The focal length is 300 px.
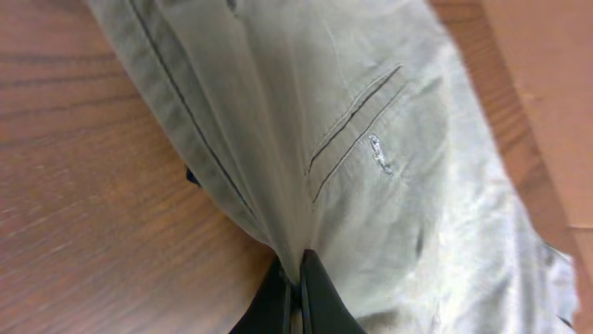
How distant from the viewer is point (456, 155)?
1.029 ft

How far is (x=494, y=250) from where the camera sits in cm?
30.9

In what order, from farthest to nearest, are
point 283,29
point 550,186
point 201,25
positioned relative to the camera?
point 550,186, point 283,29, point 201,25

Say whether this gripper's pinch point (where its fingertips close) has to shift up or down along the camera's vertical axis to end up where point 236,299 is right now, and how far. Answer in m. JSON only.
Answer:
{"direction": "down", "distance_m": 0.054}

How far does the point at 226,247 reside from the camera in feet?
0.660

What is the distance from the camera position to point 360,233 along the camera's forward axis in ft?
0.797

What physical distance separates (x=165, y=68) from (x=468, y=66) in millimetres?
342

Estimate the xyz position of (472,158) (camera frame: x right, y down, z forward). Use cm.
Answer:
(19.3, -0.8, 32.4)

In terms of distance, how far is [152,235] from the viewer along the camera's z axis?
187 millimetres

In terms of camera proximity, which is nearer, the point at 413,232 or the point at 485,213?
the point at 413,232

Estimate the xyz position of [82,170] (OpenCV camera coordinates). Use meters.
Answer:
(-0.126, 0.003, 0.178)

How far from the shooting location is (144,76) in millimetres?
193

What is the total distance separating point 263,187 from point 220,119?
0.055 m

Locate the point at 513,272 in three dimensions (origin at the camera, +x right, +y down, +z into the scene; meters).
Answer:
(0.230, 0.111, 0.311)

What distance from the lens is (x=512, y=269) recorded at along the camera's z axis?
31.2cm

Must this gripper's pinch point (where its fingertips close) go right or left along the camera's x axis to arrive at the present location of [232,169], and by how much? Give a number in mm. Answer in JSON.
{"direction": "left", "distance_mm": 41}

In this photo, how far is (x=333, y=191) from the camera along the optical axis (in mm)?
240

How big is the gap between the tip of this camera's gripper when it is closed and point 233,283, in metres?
0.121

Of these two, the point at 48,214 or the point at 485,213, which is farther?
the point at 485,213

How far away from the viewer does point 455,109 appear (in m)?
0.327

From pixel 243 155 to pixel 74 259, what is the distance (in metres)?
0.115

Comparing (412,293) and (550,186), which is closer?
(412,293)

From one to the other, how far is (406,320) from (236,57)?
0.247m

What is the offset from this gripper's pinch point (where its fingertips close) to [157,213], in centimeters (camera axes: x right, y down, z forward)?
(-8.6, -0.4, 9.5)

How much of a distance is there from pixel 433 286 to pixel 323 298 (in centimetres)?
24.3

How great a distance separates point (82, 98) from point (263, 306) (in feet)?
0.604

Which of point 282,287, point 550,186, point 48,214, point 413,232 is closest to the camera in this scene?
point 282,287
